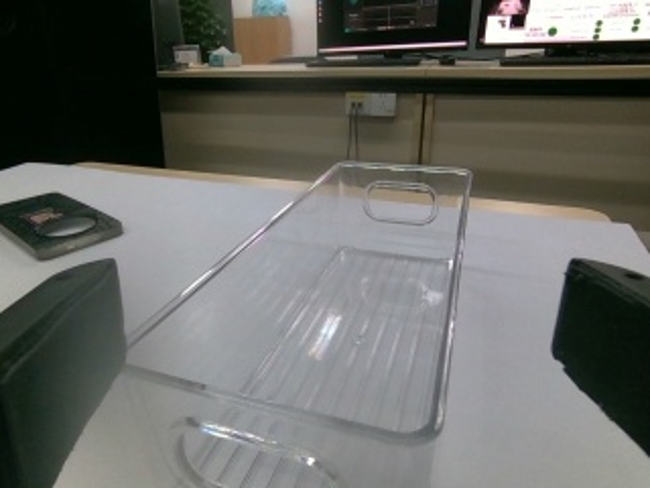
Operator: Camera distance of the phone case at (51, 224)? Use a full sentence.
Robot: The z-distance from the camera to the phone case at (51, 224) is 39.9 cm.
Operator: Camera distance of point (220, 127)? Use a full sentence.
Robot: The z-distance from the camera to point (220, 127) is 173.9 cm.
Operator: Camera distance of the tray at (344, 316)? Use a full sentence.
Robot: The z-distance from the camera to the tray at (344, 316) is 28.5 cm.
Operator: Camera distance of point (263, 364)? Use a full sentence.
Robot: The z-distance from the camera to point (263, 364) is 24.0 cm.
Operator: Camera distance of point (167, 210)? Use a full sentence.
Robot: The z-distance from the camera to point (167, 210) is 46.4 cm.
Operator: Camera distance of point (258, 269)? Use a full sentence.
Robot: The z-distance from the camera to point (258, 269) is 22.7 cm.
